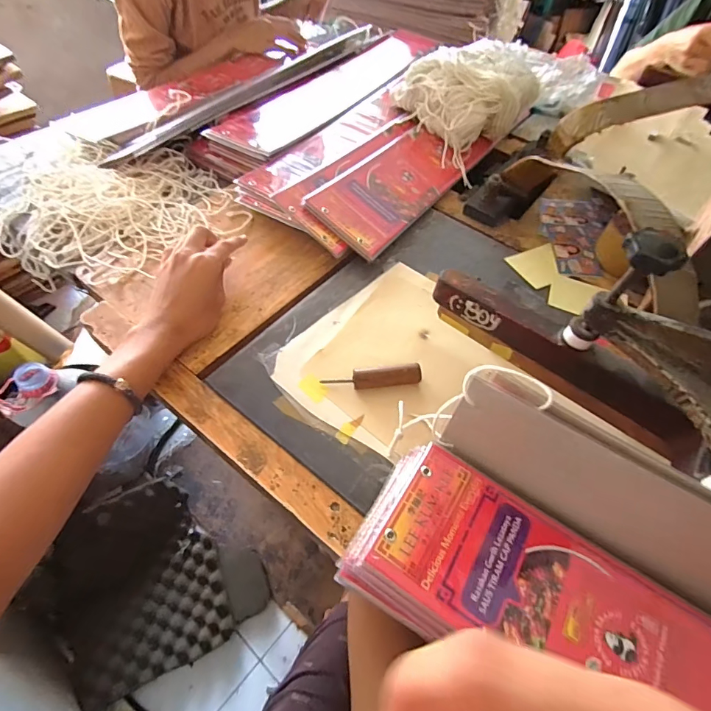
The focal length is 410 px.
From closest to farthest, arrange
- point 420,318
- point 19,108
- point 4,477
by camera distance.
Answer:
point 4,477, point 420,318, point 19,108

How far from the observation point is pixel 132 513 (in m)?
1.035

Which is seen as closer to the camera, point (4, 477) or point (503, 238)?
point (4, 477)

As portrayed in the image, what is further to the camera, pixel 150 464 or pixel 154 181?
pixel 150 464

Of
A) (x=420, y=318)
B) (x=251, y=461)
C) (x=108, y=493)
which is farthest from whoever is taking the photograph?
(x=108, y=493)

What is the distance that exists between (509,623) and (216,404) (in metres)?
0.291

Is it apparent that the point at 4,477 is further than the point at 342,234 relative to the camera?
No

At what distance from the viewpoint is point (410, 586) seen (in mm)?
279

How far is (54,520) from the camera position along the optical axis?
0.285 metres

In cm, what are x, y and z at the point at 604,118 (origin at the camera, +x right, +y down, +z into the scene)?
(35.5, -33.8, 58.4)

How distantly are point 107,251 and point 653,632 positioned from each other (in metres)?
0.628

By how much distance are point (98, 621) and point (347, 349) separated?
101.7 centimetres

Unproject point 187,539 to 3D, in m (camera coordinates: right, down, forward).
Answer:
(-0.438, 0.478, 1.068)

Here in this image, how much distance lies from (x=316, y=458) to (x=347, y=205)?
0.315 metres

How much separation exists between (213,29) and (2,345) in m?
1.007

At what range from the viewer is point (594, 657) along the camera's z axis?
266 mm

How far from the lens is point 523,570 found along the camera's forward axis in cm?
29.2

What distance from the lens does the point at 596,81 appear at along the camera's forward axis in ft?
2.450

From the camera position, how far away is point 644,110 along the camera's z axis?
1.892 ft

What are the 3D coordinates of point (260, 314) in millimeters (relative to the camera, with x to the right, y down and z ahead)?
(-105, -45, 454)

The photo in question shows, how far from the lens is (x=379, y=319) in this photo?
0.454 metres

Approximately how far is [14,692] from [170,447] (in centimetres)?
58.9

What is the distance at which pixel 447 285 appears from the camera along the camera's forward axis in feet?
1.244
